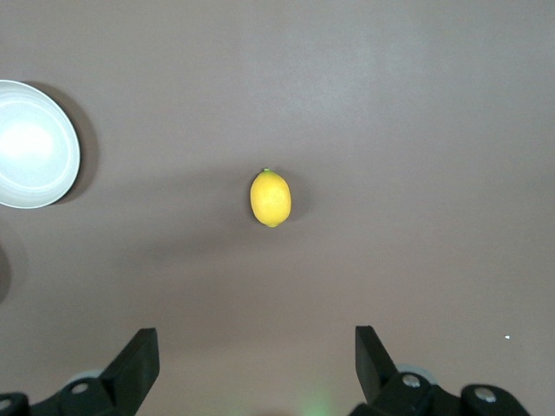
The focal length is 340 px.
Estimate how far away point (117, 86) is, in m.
0.52
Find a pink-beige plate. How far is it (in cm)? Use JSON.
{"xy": [26, 143], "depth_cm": 53.9}
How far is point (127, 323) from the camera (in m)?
0.63
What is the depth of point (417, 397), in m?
0.10
